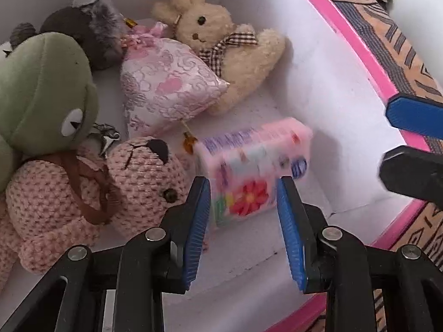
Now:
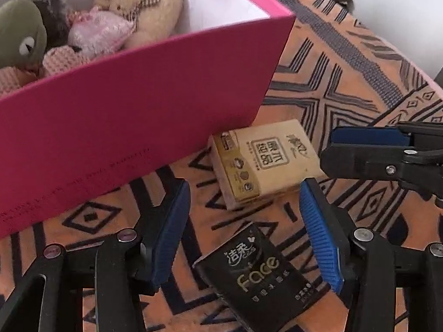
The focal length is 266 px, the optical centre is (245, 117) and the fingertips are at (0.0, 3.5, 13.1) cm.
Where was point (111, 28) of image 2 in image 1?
[194, 87]
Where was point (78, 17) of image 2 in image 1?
[134, 41]
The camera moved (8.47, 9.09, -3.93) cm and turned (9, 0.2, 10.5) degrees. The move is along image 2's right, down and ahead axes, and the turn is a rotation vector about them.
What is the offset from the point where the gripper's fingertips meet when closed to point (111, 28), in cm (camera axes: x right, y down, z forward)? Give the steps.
In image 1: (194, 87)
Lens distortion: too large to triangulate
Depth ≈ 20.2 cm
Right of the camera ≈ -11.7 cm
Down from the camera ≈ -7.7 cm
From the fingertips = (right, down, depth) − fingertips = (-11.7, -7.7, 20.2) − (0.0, 3.5, 13.1) = (-11.7, -11.2, 7.1) cm
Between the fingers? no
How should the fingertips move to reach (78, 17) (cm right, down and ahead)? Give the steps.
In image 1: (134, 41)
Lens distortion: too large to triangulate
Depth ≈ 22.3 cm
Right of the camera ≈ -17.4 cm
Down from the camera ≈ -10.3 cm
From the fingertips = (right, down, depth) − fingertips = (-17.4, -10.3, 22.3) − (0.0, 3.5, 13.1) = (-17.4, -13.8, 9.2) cm
Between the fingers? no
